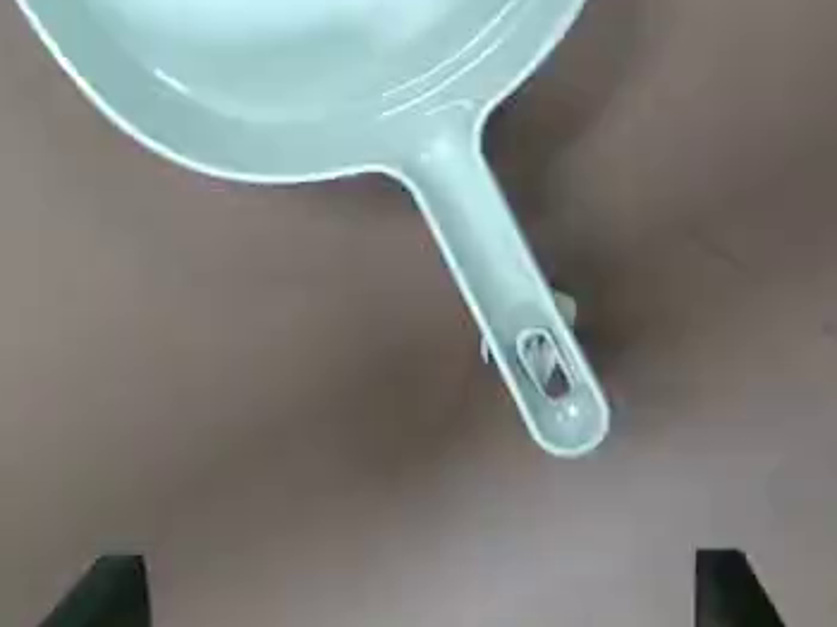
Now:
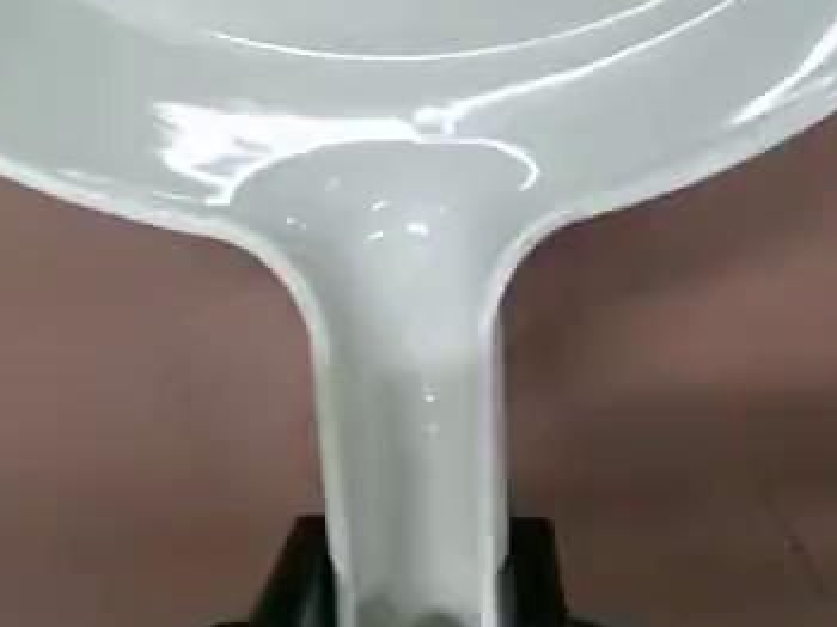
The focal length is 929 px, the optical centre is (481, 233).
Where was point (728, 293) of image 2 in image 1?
[621, 133]
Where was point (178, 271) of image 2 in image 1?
[351, 226]
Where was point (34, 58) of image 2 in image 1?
[269, 135]
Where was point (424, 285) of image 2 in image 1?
[469, 159]
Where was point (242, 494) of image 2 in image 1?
[422, 336]
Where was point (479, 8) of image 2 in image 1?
[448, 42]
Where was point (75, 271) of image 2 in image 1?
[301, 246]
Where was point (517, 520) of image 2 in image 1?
on the gripper
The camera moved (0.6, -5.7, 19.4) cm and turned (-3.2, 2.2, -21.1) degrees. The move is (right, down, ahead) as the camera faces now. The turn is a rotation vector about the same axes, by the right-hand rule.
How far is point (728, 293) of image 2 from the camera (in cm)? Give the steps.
Same point in image 1: (621, 133)
Lens distortion: small
Without the rotation = (621, 133) rotated by (3.2, -2.2, 21.1) degrees = (622, 133)
Parallax in y = 133 - 293 = -160 px
Pixels from centre = 133 - 233 = -100 px
Depth = (focal length * move down - pixels from centre * move ahead) / parallax = (929 * (-5.7) - (-100) * 19.4) / (-160) = (-5295.3 - (-1940)) / (-160) = -3355.3 / (-160) = 21.0 cm
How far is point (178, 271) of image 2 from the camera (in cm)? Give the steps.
Same point in image 1: (351, 226)
Lens distortion: small
Without the rotation = (351, 226) rotated by (3.2, -2.2, 21.1) degrees = (336, 122)
Parallax in x = 336 - 178 = 158 px
Pixels from centre = 336 - 481 = -145 px
Depth = (focal length * move right - pixels from centre * move ahead) / parallax = (929 * 0.6 - (-145) * 19.4) / 158 = (557.4 - (-2813)) / 158 = 3370.4 / 158 = 21.3 cm
